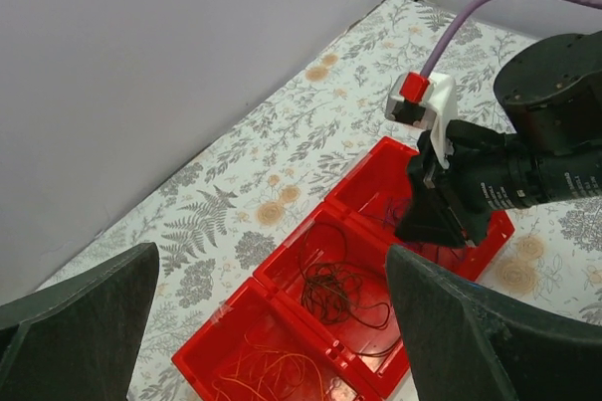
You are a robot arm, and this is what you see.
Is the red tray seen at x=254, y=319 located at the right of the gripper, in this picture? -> nope
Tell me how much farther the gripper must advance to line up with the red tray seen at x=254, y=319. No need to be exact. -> 0.11 metres
